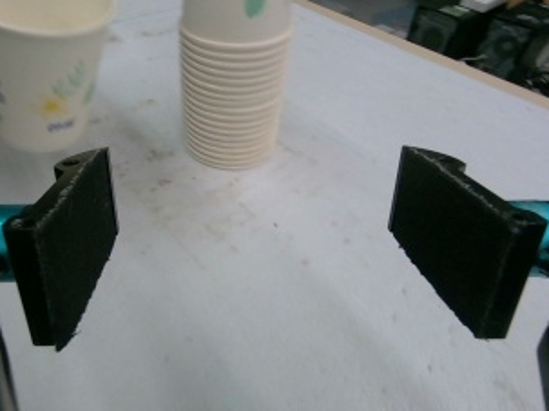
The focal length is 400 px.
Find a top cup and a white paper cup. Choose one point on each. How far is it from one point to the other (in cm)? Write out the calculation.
Top cup: pixel (234, 6), depth ≈ 20.9 cm
White paper cup: pixel (8, 33), depth ≈ 15.8 cm
Gap across the image ≈ 9.9 cm
Depth gap = 20.9 − 15.8 = 5.1 cm
Total distance = √(gap across the image² + depth gap²) = √(9.9² + 5.1²) = 11.1 cm
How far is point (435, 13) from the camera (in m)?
1.404
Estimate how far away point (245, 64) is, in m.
0.230
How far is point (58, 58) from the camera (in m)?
0.173
